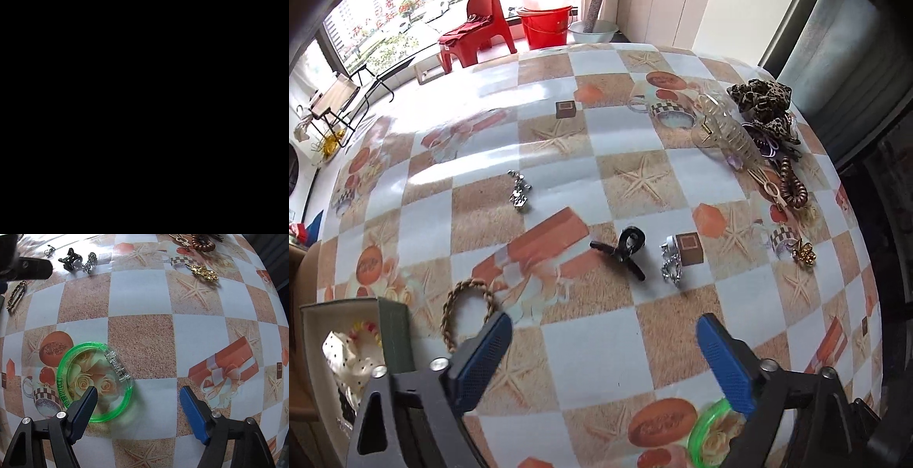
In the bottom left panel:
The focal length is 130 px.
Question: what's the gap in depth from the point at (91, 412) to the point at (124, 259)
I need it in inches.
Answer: Roughly 2.2 inches farther from the camera.

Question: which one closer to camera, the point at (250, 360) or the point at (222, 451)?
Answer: The point at (222, 451), it seems.

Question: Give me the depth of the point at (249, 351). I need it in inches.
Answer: It's roughly 5.0 inches from the lens.

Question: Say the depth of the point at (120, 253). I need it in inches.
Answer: Roughly 5.8 inches from the viewpoint.

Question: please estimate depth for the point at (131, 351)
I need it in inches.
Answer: Maybe 5.0 inches.

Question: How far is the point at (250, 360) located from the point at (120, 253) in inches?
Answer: Roughly 8.6 inches in a straight line.

